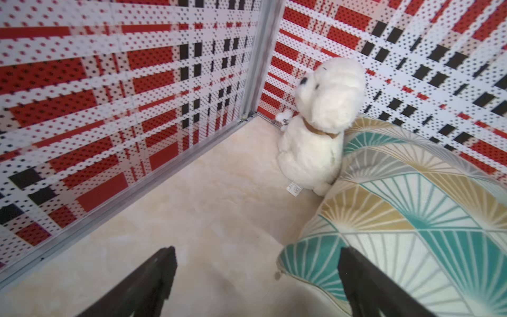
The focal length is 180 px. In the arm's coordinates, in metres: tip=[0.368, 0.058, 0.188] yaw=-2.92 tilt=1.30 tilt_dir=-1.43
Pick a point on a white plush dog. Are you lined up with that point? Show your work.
White plush dog: pixel (330, 93)
Spot straight below the gripper: (216, 314)
Error right in the image ≈ 0.106 m
Error up in the image ≈ 0.213 m
Image right, in the arm's axes = (cos(yaw), sin(yaw)) = (cos(-2.92), sin(-2.92)) = (-0.976, -0.220)
Image up, in the arm's axes = (-sin(yaw), cos(yaw)) = (0.220, -0.976)
Move = error right × image right + error up × image up = 0.106 × (-0.976, -0.220) + 0.213 × (0.220, -0.976) = (-0.057, -0.231) m
New position = tip + move = (0.368, 0.058) + (-0.057, -0.231) = (0.311, -0.173) m
Length of the move = √((-0.057)² + (-0.231)²) = 0.238 m
Lined up (within 0.02 m)? 0.238 ≥ 0.02, so no
